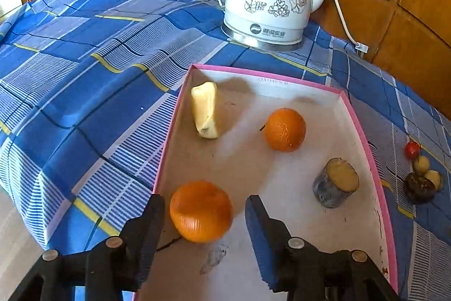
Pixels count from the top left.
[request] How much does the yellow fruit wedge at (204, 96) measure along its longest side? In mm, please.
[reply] Best guess, 50 millimetres.
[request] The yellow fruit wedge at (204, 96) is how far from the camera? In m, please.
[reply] That's 0.192 metres.
